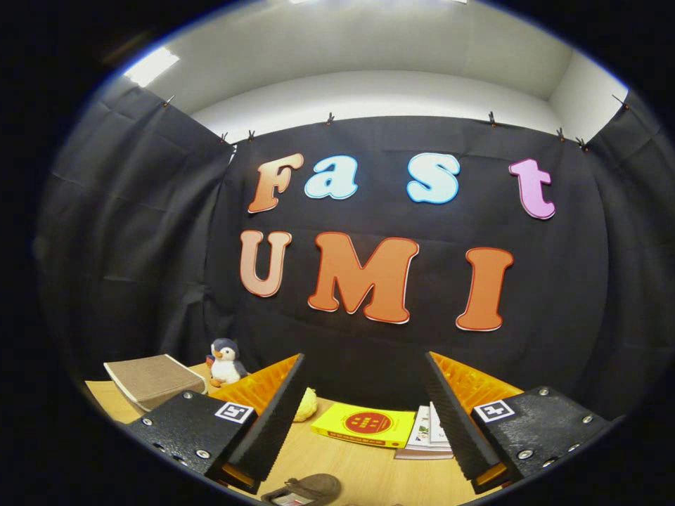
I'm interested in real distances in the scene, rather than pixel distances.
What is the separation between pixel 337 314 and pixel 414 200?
1.702ft

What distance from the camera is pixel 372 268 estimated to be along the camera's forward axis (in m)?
0.742

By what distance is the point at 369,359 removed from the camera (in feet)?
2.273

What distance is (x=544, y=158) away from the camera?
1.786ft

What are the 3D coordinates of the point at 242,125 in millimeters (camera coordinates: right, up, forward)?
(-744, 1083, 1366)

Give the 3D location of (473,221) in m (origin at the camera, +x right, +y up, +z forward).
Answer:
(0.430, 0.123, 0.640)

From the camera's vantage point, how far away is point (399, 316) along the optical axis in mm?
680

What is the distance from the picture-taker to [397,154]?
78.8 centimetres

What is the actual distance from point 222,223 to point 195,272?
1.080 feet

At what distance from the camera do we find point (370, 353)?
2.284 ft

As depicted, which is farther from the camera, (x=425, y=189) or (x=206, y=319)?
(x=206, y=319)

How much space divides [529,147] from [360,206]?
0.755m

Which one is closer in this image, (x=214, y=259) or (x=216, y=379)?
(x=216, y=379)

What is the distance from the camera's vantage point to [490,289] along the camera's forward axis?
0.587 metres

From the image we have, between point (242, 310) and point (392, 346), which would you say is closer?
point (392, 346)

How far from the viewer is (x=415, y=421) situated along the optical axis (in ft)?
1.368

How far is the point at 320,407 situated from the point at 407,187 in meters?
0.891

